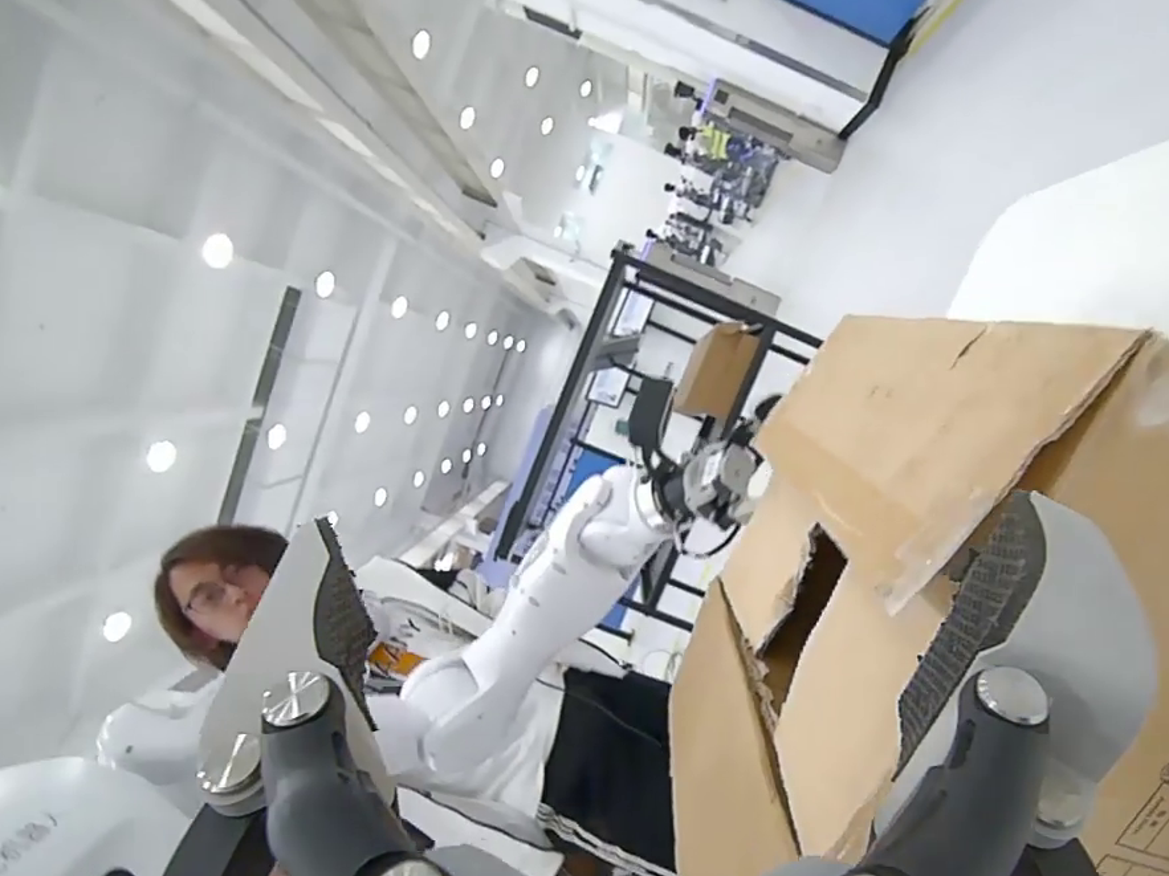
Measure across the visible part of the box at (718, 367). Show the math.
Real size ~ 21.9 cm
Opposite edges: (700, 415), (736, 322)
Size in pixels = sqrt((736 - 700)**2 + (415 - 322)**2) = 100 px
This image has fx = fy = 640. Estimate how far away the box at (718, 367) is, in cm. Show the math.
Depth = focal length * real size / size in pixels = 640 * 21.9 / 100 = 140.2 cm
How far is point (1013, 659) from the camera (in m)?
0.077
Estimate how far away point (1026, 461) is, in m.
0.205
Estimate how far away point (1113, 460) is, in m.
0.195
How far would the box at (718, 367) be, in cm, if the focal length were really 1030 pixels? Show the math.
Depth = focal length * real size / size in pixels = 1030 * 21.9 / 100 = 225.6 cm
